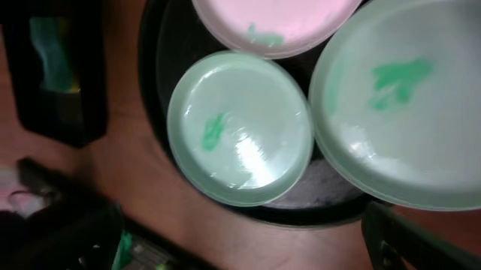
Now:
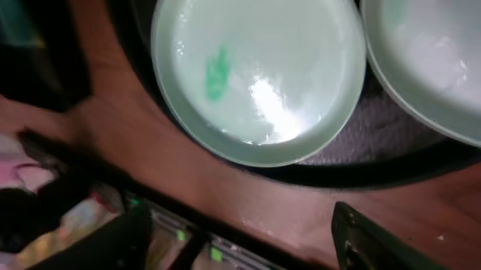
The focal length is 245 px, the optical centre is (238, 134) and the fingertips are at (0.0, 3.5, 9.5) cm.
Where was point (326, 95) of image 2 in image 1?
[288, 155]
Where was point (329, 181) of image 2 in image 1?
[291, 220]
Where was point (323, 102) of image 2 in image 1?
[287, 160]
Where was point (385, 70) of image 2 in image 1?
[326, 142]
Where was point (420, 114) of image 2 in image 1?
[349, 174]
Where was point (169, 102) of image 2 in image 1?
[174, 148]
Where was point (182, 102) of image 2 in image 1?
[183, 149]
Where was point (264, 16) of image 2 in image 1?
[251, 99]
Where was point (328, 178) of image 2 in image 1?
[291, 217]
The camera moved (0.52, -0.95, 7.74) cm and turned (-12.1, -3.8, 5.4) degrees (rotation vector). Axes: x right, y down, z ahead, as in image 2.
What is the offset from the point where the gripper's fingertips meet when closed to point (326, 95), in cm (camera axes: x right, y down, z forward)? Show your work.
In image 1: (288, 155)
Lens distortion: small
Without the rotation = (288, 155) rotated by (12.1, 3.8, -5.4) degrees = (305, 97)
Disparity in x = 305 - 326 = -21 px
Pixels from centre = 305 - 238 = 67 px
Depth = (focal length * move right - pixels from centre * move ahead) / disparity = (245 * 0.52 - 67 * 7.74) / (-21) = (127.4 - 518.58) / (-21) = -391.18 / (-21) = 18.6 cm
Right of the camera = (x - centre x) * depth / focal length = (326 - 238) * 18.6 / 245 = 6.7 cm
Down from the camera = (y - centre y) * depth / focal length = (95 - 134) * 18.6 / 245 = -3.0 cm
Offset = (right, down, depth) - fingertips = (6.7, -3.0, 18.6) - (0.0, 3.5, 9.5) = (6.7, -6.5, 9.1) cm
Between the fingers? no
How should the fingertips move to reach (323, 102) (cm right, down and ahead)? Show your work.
In image 1: (287, 160)
Lens distortion: small
Without the rotation = (287, 160) rotated by (12.1, 3.8, -5.4) degrees = (304, 103)
Disparity in x = 304 - 323 = -19 px
Pixels from centre = 304 - 238 = 66 px
Depth = (focal length * move right - pixels from centre * move ahead) / disparity = (245 * 0.52 - 66 * 7.74) / (-19) = (127.4 - 510.84) / (-19) = -383.44 / (-19) = 20.2 cm
Right of the camera = (x - centre x) * depth / focal length = (323 - 238) * 20.2 / 245 = 7.0 cm
Down from the camera = (y - centre y) * depth / focal length = (102 - 134) * 20.2 / 245 = -2.6 cm
Offset = (right, down, depth) - fingertips = (7.0, -2.6, 20.2) - (0.0, 3.5, 9.5) = (7.0, -6.1, 10.7) cm
Between the fingers? no
